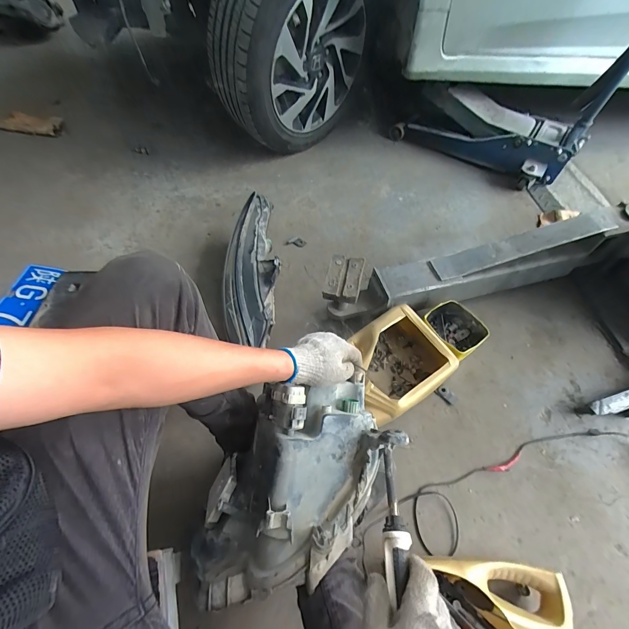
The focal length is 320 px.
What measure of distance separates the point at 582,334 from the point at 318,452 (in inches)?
34.19

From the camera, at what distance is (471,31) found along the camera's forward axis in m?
1.01

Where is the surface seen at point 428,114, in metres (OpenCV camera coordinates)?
(0.467, -0.817, 1.291)

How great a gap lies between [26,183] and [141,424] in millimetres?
1402

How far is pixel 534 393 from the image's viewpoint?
30.66 inches

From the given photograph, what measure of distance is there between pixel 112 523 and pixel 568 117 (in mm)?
1654

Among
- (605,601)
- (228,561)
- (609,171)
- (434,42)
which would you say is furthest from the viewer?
(609,171)

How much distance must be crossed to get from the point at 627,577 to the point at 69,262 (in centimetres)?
156.2

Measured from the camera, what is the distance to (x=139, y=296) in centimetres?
35.6

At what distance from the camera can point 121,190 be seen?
3.607 feet

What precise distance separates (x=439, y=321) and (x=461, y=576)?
552 mm

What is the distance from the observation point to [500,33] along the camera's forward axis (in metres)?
1.03

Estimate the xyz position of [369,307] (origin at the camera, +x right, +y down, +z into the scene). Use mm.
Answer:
(144, -17, 831)

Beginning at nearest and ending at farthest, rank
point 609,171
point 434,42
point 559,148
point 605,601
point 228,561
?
point 228,561 → point 605,601 → point 434,42 → point 559,148 → point 609,171

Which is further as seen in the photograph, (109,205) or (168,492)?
(109,205)

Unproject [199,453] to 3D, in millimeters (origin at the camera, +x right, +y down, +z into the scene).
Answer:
(-250, 301, 685)

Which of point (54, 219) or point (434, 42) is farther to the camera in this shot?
point (54, 219)

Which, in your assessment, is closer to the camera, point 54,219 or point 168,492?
point 168,492

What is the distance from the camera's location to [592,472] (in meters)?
0.69

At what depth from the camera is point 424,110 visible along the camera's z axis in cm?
129.0

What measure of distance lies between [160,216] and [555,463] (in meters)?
1.31

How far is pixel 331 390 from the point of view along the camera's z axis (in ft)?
1.60

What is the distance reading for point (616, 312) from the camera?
0.88 metres
